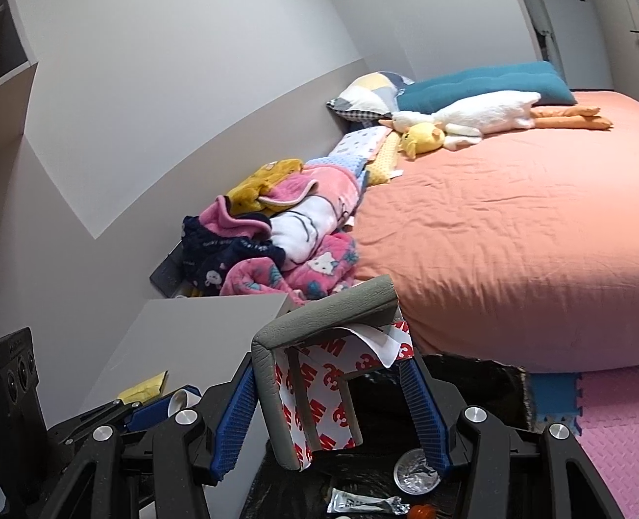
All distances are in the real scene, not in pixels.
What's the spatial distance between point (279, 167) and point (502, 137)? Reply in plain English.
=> The real-world distance between point (279, 167) and point (502, 137) is approximately 93.7 cm.
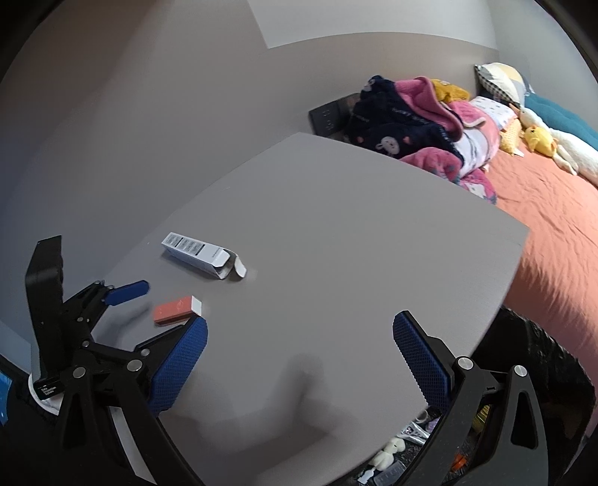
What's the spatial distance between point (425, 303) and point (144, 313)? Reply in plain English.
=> The real-world distance between point (425, 303) and point (144, 313) is approximately 35.0 cm.
